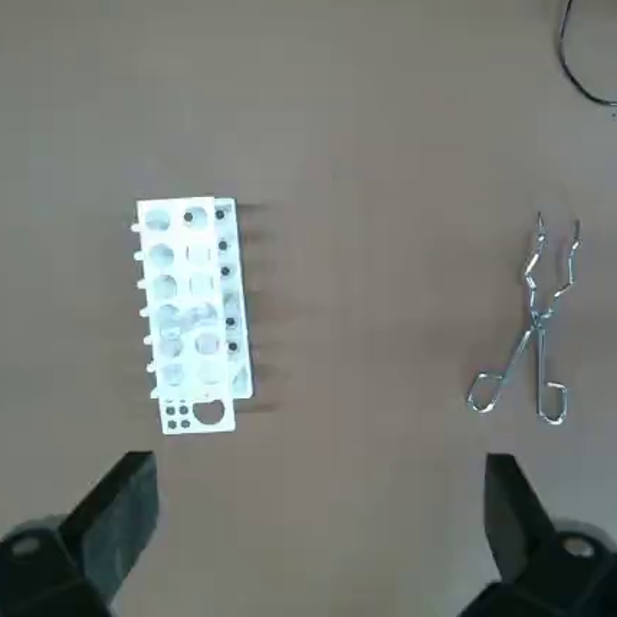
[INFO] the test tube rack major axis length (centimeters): 21.9
